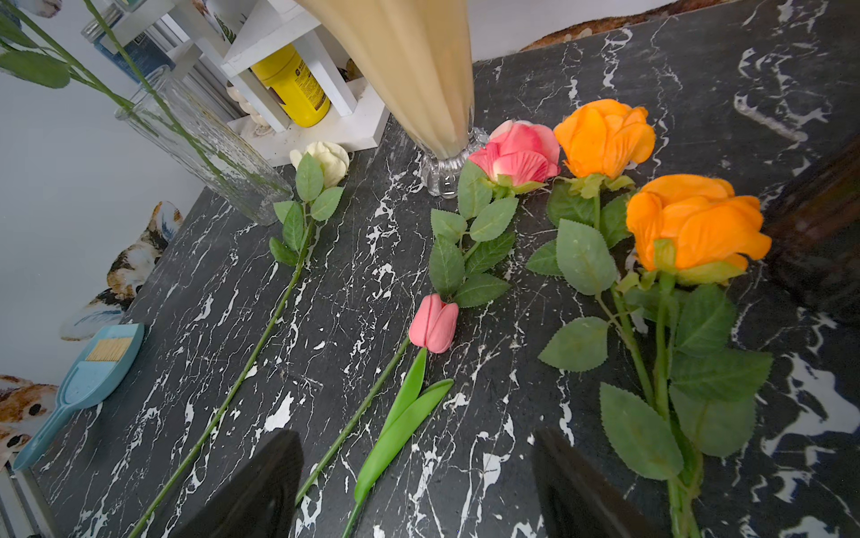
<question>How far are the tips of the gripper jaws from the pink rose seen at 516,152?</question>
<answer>Approximately 24.8 cm.</answer>
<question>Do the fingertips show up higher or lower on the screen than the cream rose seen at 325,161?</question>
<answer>Lower.</answer>
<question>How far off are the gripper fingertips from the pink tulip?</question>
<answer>Approximately 15.3 cm.</answer>
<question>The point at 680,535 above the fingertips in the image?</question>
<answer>No.</answer>
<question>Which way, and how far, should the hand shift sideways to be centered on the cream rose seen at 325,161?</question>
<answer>13.5 cm to the left.</answer>
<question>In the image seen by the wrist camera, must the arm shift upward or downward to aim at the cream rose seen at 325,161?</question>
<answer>Up.</answer>
